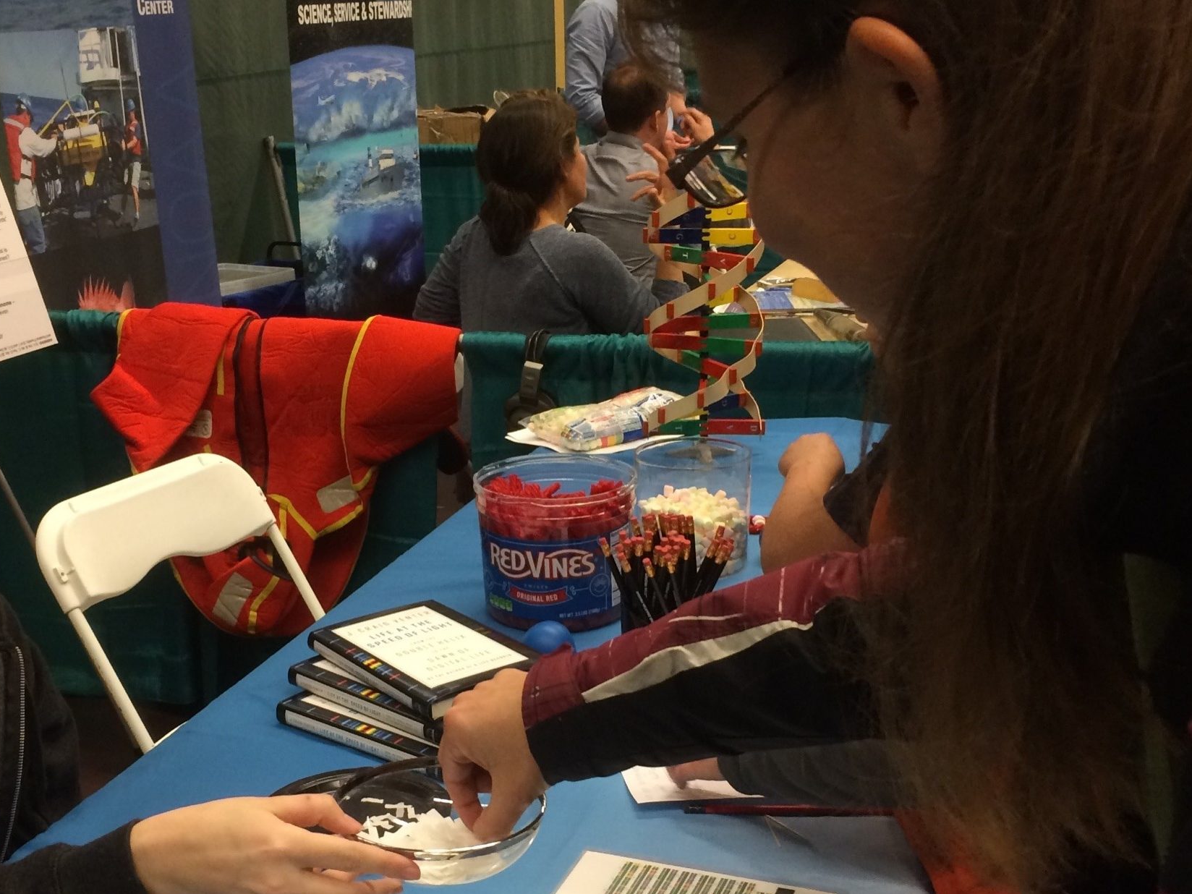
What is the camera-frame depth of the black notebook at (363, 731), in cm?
144.4
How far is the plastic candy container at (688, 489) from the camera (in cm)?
200.8
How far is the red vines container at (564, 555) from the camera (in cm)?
166.8
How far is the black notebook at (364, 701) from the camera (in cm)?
147.6
